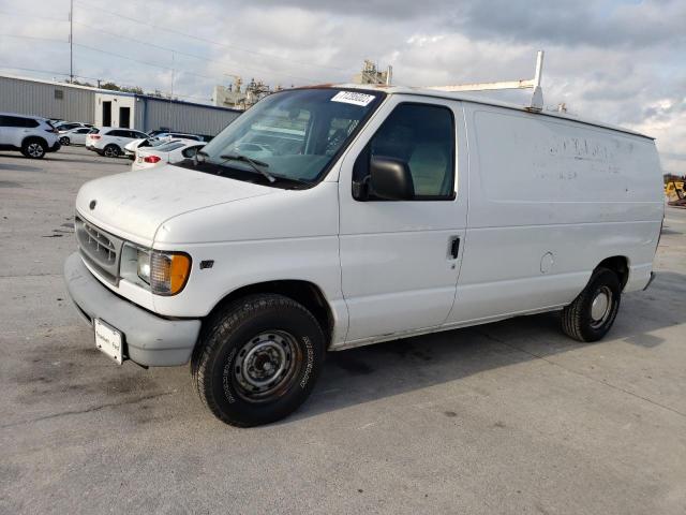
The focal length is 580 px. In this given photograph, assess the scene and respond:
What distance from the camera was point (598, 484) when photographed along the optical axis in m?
3.27

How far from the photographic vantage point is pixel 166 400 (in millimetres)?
3715

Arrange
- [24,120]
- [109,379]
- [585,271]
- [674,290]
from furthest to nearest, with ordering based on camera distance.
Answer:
[24,120] > [674,290] > [585,271] > [109,379]

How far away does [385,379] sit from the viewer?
4.41m

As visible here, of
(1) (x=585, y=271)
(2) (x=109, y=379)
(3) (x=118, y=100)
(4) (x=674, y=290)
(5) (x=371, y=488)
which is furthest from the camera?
(3) (x=118, y=100)

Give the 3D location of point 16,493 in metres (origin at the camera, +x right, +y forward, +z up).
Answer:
(-1.53, 2.69, -1.10)

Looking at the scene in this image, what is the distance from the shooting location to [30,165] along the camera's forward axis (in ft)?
65.7

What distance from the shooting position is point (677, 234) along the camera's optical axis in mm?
17328

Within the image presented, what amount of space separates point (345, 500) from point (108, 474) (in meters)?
1.20

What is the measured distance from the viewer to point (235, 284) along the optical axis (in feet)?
10.3

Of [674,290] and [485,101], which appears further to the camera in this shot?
[674,290]

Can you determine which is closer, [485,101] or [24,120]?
[485,101]

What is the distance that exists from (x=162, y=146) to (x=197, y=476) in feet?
62.8

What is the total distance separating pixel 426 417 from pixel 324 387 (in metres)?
0.77

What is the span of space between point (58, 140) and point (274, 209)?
2450cm

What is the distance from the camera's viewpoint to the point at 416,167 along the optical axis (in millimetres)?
3906

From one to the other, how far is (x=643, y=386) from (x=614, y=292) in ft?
4.27

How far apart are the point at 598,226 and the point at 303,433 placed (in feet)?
11.2

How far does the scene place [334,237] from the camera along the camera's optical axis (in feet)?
11.4

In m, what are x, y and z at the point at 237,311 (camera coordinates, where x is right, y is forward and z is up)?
(-0.59, 3.22, -0.30)

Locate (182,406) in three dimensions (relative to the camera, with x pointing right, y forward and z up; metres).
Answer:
(-1.02, 3.67, -0.95)

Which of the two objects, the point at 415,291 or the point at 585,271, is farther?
the point at 585,271

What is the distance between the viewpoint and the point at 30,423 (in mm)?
3289
